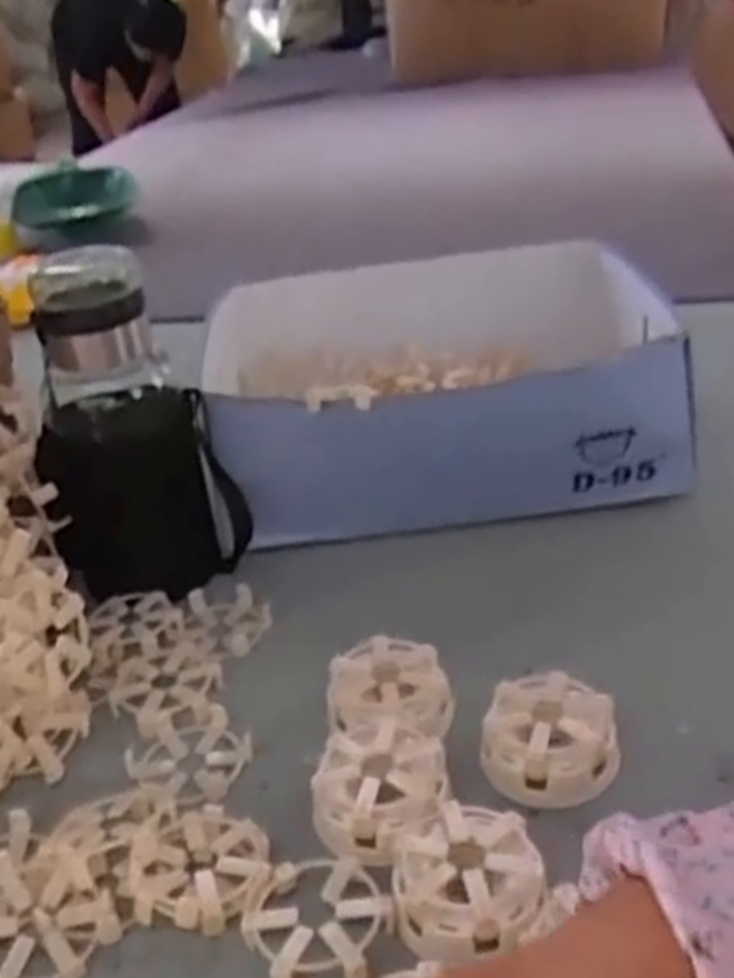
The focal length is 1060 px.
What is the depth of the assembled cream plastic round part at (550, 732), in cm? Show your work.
Opposite edges: (480, 746), (619, 746)
Real size: about 7.0 cm
Size in the image = 619 - 480 = 139 px
Distance from the camera = focal length * real size / size in the image = 1060 * 7.0 / 139 = 53.4 cm
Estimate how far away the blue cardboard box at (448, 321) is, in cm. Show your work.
Opposite edges: (207, 422), (691, 361)
Real size: about 37.2 cm
Size in the image = sqrt((691 - 207)^2 + (422 - 361)^2) = 488 px
Distance from the camera = focal length * real size / size in the image = 1060 * 37.2 / 488 = 80.8 cm
